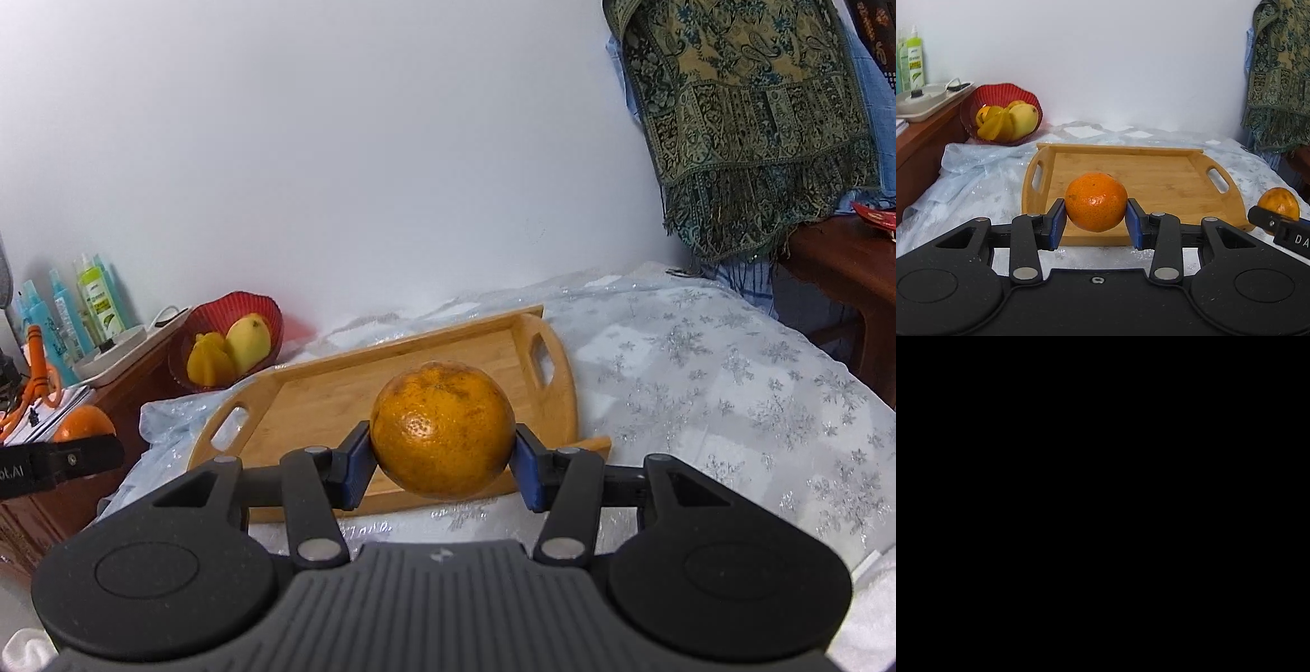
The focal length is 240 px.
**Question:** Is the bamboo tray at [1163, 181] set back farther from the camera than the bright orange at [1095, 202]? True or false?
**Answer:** true

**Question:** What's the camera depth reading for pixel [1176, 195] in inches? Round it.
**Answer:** 16 inches

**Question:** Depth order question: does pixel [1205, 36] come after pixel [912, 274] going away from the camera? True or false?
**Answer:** true

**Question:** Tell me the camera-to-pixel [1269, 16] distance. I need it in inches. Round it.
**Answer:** 21 inches

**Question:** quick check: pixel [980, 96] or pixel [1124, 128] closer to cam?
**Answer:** pixel [980, 96]

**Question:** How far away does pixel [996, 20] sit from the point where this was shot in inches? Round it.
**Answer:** 22 inches

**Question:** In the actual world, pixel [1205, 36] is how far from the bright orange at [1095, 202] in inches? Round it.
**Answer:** 29 inches

